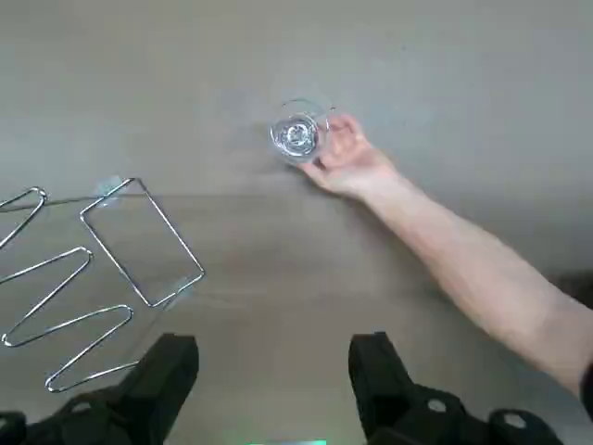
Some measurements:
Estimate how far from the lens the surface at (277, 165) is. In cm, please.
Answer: 58.2 centimeters
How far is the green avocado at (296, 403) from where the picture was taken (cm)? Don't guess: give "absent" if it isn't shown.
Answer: absent
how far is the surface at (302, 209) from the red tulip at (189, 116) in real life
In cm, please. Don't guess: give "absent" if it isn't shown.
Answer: absent
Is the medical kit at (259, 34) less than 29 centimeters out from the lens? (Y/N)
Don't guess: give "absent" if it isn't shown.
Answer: absent
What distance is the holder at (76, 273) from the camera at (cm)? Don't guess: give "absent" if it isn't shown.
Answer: 60.7 centimeters
